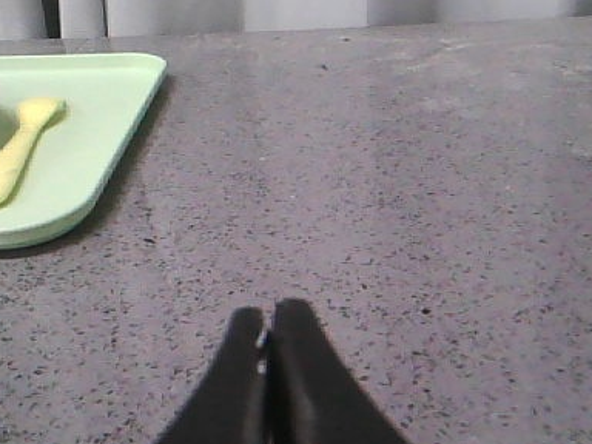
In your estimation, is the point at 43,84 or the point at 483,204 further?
the point at 43,84

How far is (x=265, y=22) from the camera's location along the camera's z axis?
665 millimetres

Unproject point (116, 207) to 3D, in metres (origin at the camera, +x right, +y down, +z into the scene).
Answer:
(-0.086, -0.007, 0.363)

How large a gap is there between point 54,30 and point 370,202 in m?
0.442

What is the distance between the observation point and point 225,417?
0.083m

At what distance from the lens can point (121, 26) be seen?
2.153ft

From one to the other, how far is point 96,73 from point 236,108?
0.132 m

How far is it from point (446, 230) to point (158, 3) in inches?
16.48

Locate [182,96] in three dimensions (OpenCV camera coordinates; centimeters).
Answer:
(-7.6, -8.4, 50.3)

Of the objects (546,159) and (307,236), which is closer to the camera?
(307,236)

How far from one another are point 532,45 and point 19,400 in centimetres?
46.3

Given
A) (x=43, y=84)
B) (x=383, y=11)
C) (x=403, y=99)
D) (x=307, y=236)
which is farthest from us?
(x=383, y=11)

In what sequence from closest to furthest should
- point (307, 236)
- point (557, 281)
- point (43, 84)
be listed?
point (557, 281) → point (307, 236) → point (43, 84)

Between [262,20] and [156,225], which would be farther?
[262,20]

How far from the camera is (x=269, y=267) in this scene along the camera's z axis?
0.312 m

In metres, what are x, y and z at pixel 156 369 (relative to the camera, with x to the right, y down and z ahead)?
(-0.047, 0.049, 0.258)

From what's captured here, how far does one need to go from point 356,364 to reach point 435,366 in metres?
0.025

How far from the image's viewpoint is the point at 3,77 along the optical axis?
0.541 metres

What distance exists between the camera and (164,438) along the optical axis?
0.080m

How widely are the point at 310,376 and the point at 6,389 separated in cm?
19.0

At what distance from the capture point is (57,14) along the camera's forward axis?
671 mm

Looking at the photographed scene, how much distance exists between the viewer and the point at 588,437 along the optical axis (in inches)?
9.00

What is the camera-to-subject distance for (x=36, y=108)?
0.468 meters
